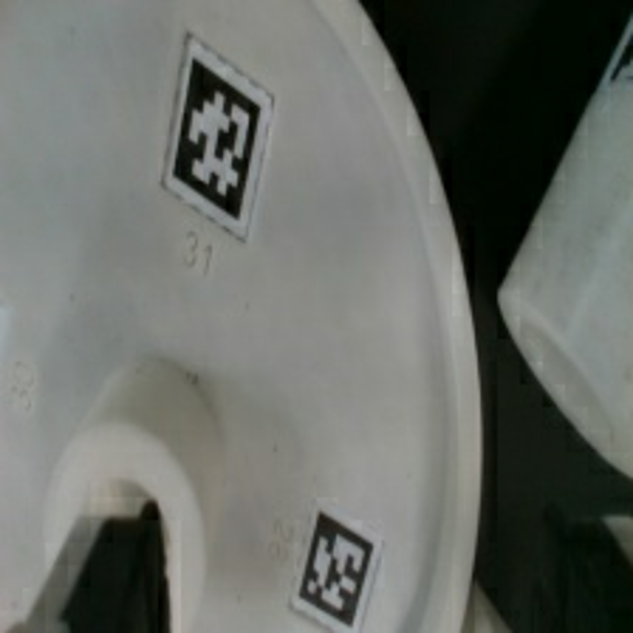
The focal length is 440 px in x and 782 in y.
The point at 394,464 is less than 300 mm from camera, true? Reply YES or NO.
YES
Tell me the distance from the viewpoint to the point at 512,148. Measure in millimetres.
135 mm
Report the depth value at the point at 428,264. Measure in millimetres.
132 mm
From the point at 40,320, how far is the point at 428,264, in millimetres?
116 mm
What is the depth value of the point at 74,244, in millimetres?
131 mm
Estimate depth: the point at 380,340. Measure in millimetres.
139 mm
Along the viewing direction, how far away is the point at 275,221, in millimetres?
132 mm
